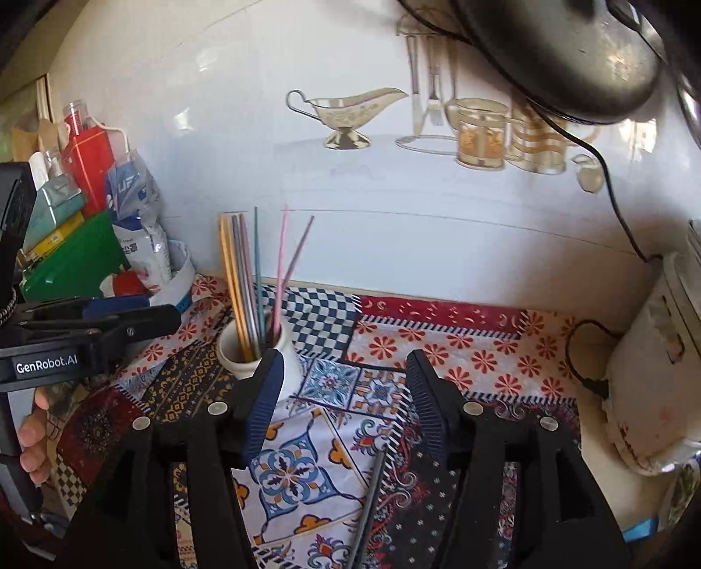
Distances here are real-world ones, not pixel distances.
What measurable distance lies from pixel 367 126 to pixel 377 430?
33.9 centimetres

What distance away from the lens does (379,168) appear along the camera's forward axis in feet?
0.911

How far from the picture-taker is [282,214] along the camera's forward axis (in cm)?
36.4

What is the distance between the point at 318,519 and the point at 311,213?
0.372 meters

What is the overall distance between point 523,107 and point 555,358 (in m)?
0.340

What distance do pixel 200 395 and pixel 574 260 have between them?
0.549 m

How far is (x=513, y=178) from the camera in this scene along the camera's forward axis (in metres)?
0.227

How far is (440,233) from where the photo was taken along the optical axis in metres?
0.306

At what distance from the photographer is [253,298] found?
32.1 cm

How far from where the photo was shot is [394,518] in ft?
0.657

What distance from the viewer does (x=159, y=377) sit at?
36.6cm

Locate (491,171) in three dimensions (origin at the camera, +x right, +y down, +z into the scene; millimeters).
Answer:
(156, -124, 234)

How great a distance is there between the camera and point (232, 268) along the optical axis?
31.1cm

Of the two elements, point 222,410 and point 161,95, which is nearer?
point 222,410

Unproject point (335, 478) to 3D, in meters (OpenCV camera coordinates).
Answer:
(-0.008, 0.208, 0.245)

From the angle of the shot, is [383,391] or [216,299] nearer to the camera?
[383,391]

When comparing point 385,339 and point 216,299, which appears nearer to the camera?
point 385,339
